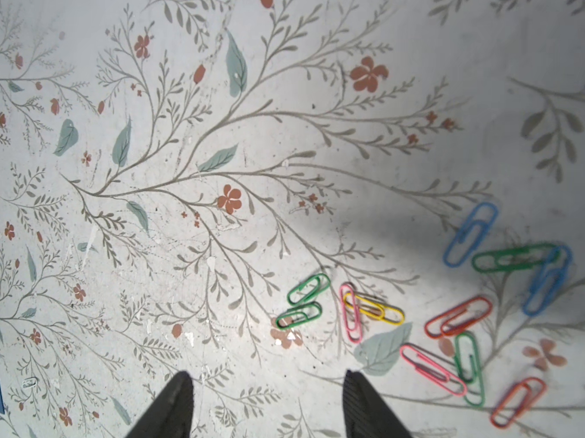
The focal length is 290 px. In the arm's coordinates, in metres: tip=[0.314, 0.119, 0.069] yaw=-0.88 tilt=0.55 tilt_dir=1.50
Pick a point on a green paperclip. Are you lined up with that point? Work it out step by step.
Green paperclip: at (504, 265)
Where the gripper would land: (320, 318)
Gap right in the image ≈ 0.073 m
Gap up in the image ≈ 0.034 m
Image right, in the arm's axes = (cos(yaw), sin(yaw)) = (cos(-0.88), sin(-0.88)) = (0.637, -0.771)
Image up, in the arm's axes = (-sin(yaw), cos(yaw)) = (0.771, 0.637)
Move = gap right × image right + gap up × image up = 0.073 × (0.637, -0.771) + 0.034 × (0.771, 0.637) = (0.073, -0.035) m
New position = tip + move = (0.314, 0.119) + (0.073, -0.035) = (0.387, 0.084) m
Length of the move = √(0.073² + (-0.035)²) = 0.081 m
Lined up (within 0.02 m)? 0.081 ≥ 0.02, so no
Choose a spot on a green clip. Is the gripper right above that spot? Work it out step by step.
Green clip: at (299, 315)
Where the gripper would land: (320, 318)
Gap right in the image ≈ -0.012 m
Gap up in the image ≈ 0.000 m
Image right, in the arm's axes = (cos(yaw), sin(yaw)) = (cos(-0.88), sin(-0.88)) = (0.637, -0.771)
Image up, in the arm's axes = (-sin(yaw), cos(yaw)) = (0.771, 0.637)
Move = gap right × image right + gap up × image up = -0.012 × (0.637, -0.771) + 0.000 × (0.771, 0.637) = (-0.008, 0.009) m
New position = tip + move = (0.314, 0.119) + (-0.008, 0.009) = (0.306, 0.128) m
Length of the move = √((-0.008)² + 0.009²) = 0.012 m
Lined up (within 0.02 m)? 0.012 < 0.02, so yes
